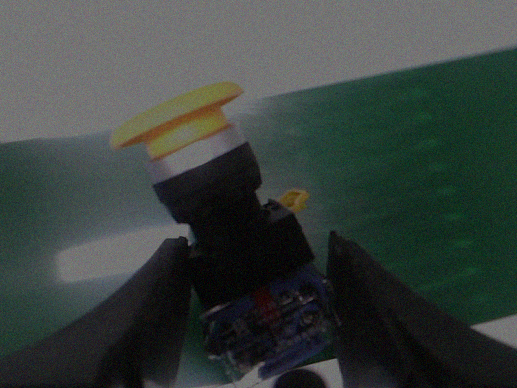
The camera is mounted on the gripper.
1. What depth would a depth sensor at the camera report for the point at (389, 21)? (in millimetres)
~265 mm
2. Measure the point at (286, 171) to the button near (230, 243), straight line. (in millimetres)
~124 mm
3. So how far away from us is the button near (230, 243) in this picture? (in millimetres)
~109 mm
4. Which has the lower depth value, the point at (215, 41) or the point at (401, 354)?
The point at (401, 354)
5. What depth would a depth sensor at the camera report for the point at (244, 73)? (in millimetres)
~252 mm
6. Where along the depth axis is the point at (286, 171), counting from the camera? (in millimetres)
~229 mm
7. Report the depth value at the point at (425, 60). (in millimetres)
~253 mm
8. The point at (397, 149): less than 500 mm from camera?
Yes
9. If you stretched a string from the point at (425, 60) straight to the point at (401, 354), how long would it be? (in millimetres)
~224 mm
